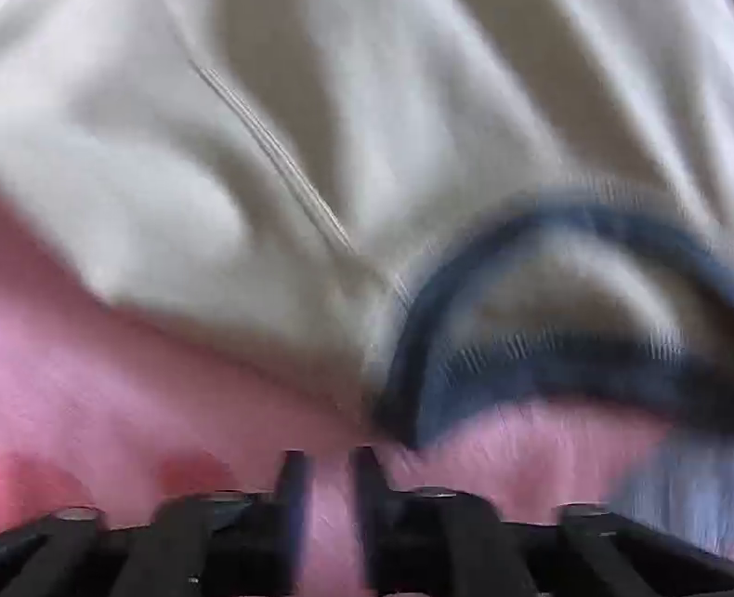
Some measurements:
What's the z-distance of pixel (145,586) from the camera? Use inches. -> The camera is 2.9in from pixel (145,586).
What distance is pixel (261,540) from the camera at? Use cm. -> Depth: 9.8cm.
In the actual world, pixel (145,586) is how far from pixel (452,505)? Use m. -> Best guess: 0.049m.
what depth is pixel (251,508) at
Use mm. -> Looks like 105mm.
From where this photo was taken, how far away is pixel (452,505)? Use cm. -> Around 10.2cm.
